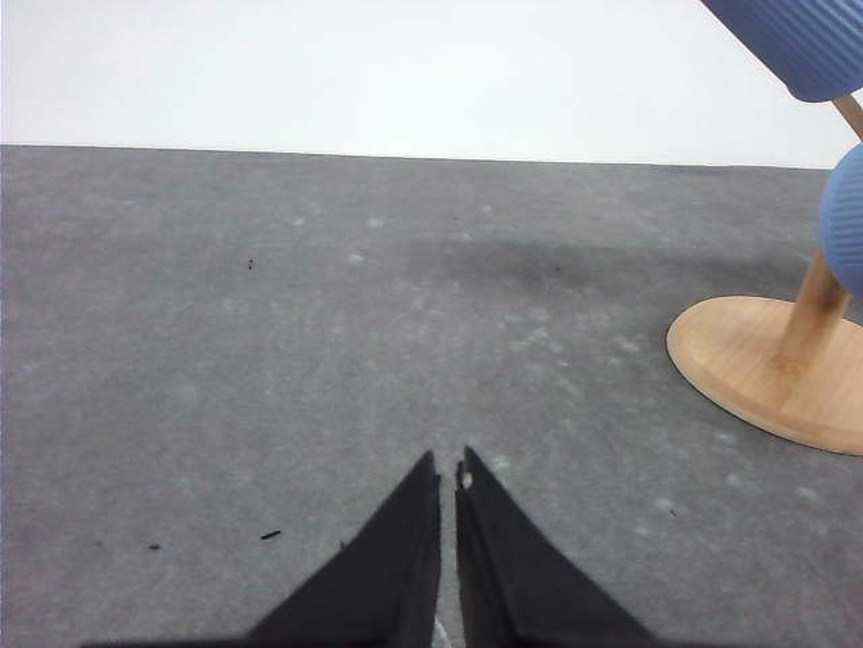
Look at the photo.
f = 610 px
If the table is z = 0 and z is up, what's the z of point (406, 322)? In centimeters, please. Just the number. 0.0
